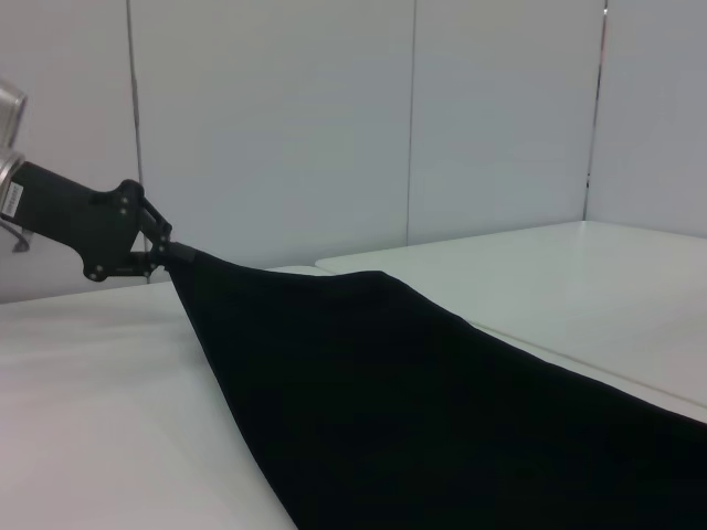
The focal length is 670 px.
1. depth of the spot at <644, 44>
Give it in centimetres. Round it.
110cm
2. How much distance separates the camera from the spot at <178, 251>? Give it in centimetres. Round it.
62cm
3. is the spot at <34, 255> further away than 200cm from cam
no
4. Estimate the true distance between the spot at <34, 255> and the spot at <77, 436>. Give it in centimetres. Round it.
36cm
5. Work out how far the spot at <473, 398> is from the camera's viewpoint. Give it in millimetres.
472mm
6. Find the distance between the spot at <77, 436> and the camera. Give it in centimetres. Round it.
43cm
